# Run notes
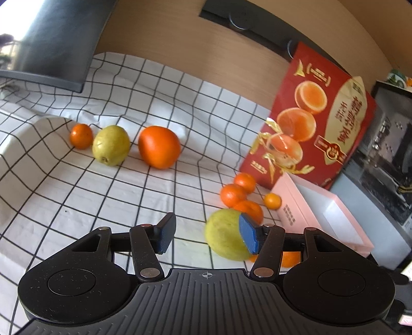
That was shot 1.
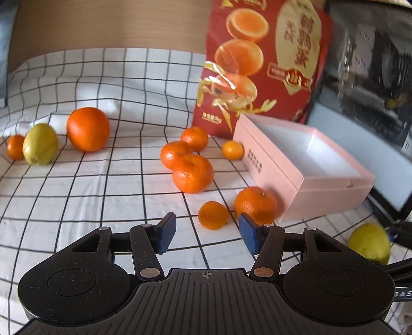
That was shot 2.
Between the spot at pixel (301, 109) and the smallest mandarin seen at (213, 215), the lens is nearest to the smallest mandarin seen at (213, 215).
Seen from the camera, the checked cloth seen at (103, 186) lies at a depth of 215 mm.
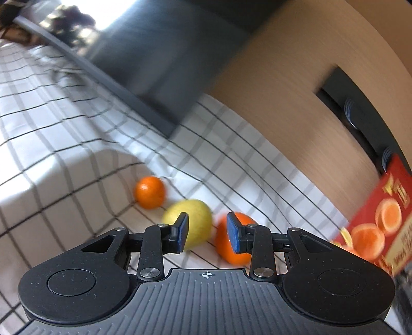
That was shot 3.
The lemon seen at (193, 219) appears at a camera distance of 209 mm.
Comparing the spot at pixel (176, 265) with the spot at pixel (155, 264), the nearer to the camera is the spot at pixel (155, 264).
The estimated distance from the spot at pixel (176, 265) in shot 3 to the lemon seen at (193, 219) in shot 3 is 59 mm.
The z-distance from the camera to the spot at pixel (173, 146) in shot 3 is 328 mm.
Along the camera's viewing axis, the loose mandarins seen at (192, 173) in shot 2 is 213 mm out.
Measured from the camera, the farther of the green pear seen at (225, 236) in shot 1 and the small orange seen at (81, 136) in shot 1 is the small orange.
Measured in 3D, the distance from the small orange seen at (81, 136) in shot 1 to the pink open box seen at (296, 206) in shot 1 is 388 mm.
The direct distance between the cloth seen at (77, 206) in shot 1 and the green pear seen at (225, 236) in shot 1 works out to 177 mm.
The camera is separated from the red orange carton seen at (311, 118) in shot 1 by 364 mm.
